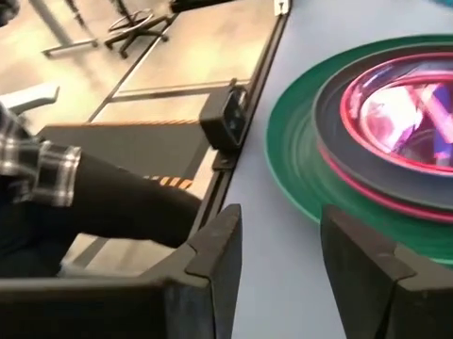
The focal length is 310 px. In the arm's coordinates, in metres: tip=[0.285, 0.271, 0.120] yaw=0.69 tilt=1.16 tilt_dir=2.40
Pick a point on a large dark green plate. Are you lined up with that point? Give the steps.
Large dark green plate: at (293, 161)
Where the gripper would land if it went straight down: (330, 328)
Error right in the image ≈ -0.006 m
Error up in the image ≈ 0.127 m
Image right, in the arm's axes = (cos(yaw), sin(yaw)) = (cos(0.69), sin(0.69)) = (0.771, 0.637)
Image up, in the arm's axes = (-sin(yaw), cos(yaw)) = (-0.637, 0.771)
Move = error right * image right + error up * image up = -0.006 * (0.771, 0.637) + 0.127 * (-0.637, 0.771) = (-0.086, 0.094) m
New position = tip + move = (0.285, 0.271) + (-0.086, 0.094) = (0.199, 0.365) m
Length of the move = sqrt((-0.086)^2 + 0.094^2) = 0.127 m
Lined up (within 0.02 m)? 0.127 >= 0.02, so no
